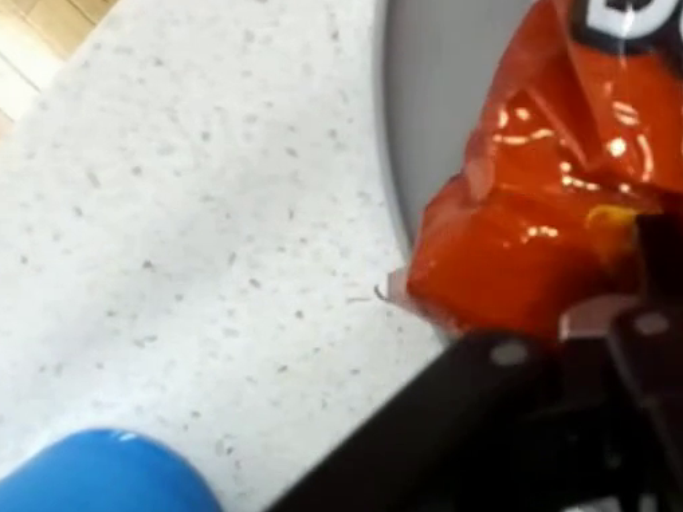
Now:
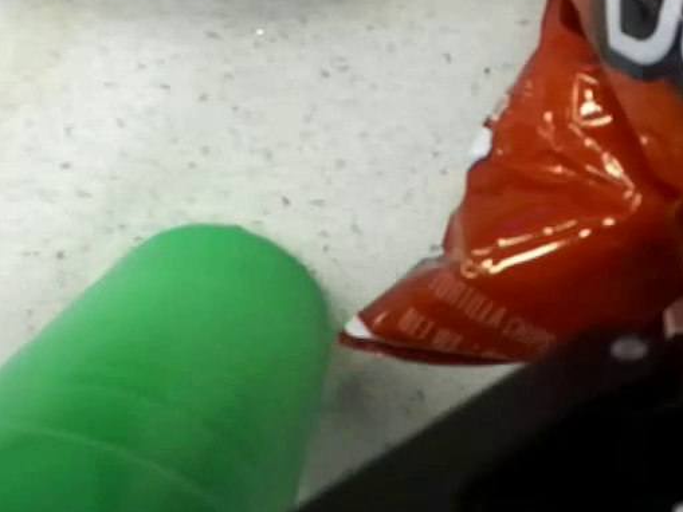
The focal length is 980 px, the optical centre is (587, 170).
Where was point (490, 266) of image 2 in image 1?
moved
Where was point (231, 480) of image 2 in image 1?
out of view
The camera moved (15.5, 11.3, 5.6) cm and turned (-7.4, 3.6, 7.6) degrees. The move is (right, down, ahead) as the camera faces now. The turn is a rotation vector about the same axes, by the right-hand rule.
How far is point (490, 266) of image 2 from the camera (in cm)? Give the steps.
Match in image 1: it moved, so can't triangulate
Estimated depth ~ 17.9 cm
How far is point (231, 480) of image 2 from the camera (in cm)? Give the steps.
Match in image 1: out of view, so can't triangulate
Estimated depth ~ 18.1 cm
